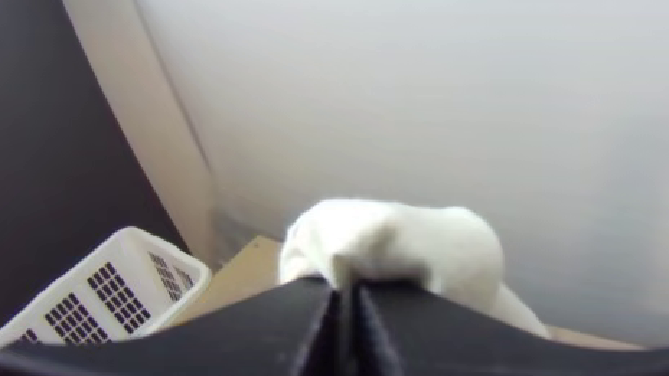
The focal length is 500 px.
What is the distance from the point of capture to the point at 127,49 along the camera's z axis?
1.231 metres

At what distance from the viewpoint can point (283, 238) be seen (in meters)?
1.239

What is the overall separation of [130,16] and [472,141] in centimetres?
90.1

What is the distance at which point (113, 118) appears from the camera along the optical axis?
163.1 cm

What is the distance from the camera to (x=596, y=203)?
59.0 cm

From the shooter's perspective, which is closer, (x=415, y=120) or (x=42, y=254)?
(x=415, y=120)

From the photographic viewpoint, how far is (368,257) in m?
0.092

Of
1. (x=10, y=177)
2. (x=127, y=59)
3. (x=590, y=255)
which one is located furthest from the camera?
(x=10, y=177)

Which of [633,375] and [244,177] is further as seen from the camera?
[244,177]

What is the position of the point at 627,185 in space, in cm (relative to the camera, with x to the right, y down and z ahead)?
(36.5, 0.2, 54.2)

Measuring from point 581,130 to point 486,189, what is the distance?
0.623 feet

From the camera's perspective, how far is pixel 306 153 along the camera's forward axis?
948mm

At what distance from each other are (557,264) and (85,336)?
1.076 meters

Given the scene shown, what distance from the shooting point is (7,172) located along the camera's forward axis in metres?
1.383

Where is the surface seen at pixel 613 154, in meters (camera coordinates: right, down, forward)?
(0.339, -0.035, 0.534)

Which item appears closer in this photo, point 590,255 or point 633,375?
point 633,375

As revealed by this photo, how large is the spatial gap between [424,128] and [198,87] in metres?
0.587

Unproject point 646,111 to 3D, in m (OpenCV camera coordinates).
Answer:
(0.350, -0.080, 0.472)

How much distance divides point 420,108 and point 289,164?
390mm

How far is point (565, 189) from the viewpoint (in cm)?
61.1

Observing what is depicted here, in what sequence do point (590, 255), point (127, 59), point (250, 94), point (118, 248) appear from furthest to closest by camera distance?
point (127, 59), point (118, 248), point (250, 94), point (590, 255)

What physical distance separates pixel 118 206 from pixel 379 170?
123.9 cm

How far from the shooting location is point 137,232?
1126 millimetres
